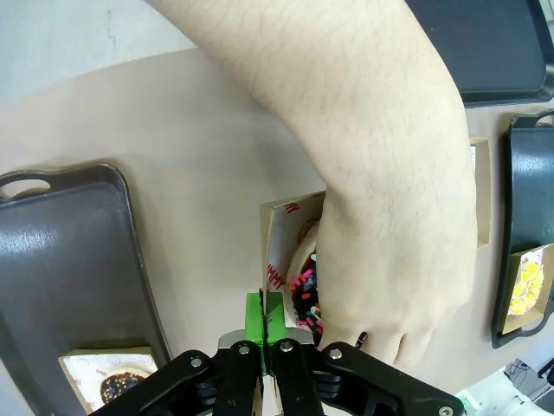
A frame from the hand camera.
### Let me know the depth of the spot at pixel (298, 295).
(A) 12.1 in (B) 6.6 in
(B) 6.6 in

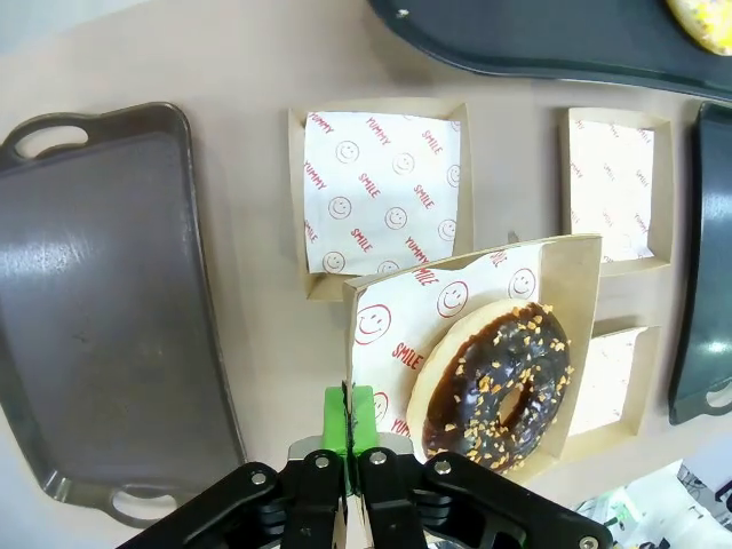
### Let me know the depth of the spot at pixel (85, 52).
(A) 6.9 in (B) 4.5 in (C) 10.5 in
(C) 10.5 in

